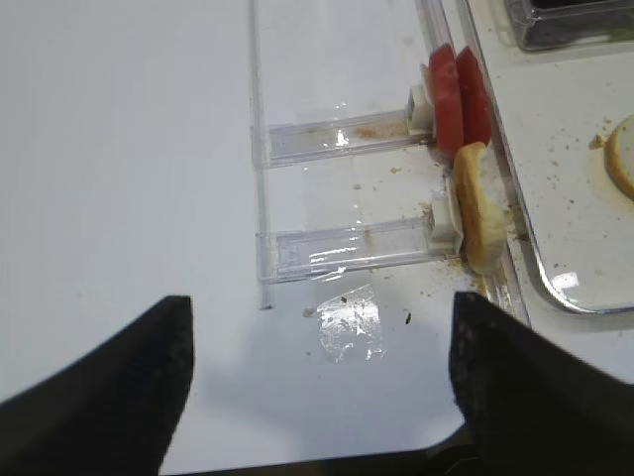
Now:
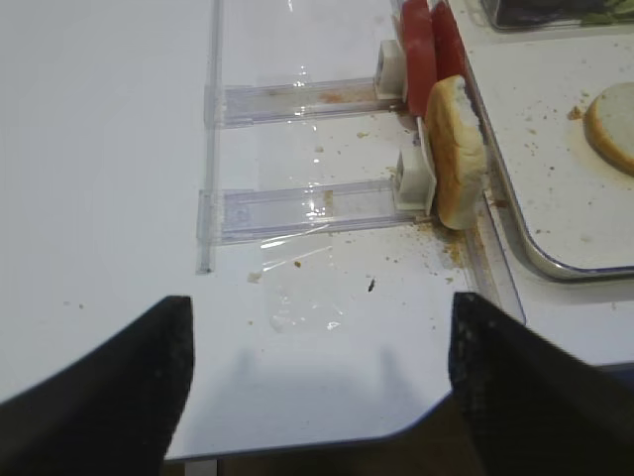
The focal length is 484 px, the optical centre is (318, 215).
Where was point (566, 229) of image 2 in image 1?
[581, 263]
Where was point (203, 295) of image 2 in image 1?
[265, 329]
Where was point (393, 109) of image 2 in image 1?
[424, 143]
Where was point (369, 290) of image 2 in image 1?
[407, 322]
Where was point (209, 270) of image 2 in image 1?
[270, 306]
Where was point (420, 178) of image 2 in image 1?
[449, 229]
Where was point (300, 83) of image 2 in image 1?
[337, 119]
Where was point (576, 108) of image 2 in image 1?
[597, 137]
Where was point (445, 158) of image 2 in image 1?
[470, 219]
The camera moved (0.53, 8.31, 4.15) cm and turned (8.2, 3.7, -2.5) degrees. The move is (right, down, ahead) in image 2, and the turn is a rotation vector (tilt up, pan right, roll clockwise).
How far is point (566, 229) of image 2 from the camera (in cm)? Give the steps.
In image 1: (581, 263)
Lens distortion: small
Without the rotation = (581, 263) rotated by (-8.2, -3.7, 2.5) degrees = (544, 343)
Shift in y = 343 - 229 = 114 px
Pixels from centre = 343 - 215 = 128 px
Depth = (focal length × move down - pixels from centre × move ahead) / shift = (484 × 8.31 - 128 × 4.15) / 114 = (4022.04 - 531.2) / 114 = 3490.84 / 114 = 30.6 cm
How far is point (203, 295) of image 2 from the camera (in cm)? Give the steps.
In image 1: (265, 329)
Lens distortion: small
Without the rotation = (265, 329) rotated by (-8.2, -3.7, 2.5) degrees = (223, 403)
Shift in y = 403 - 295 = 108 px
Pixels from centre = 403 - 215 = 188 px
Depth = (focal length × move down - pixels from centre × move ahead) / shift = (484 × 8.31 - 188 × 4.15) / 108 = (4022.04 - 780.2) / 108 = 3241.84 / 108 = 30.0 cm
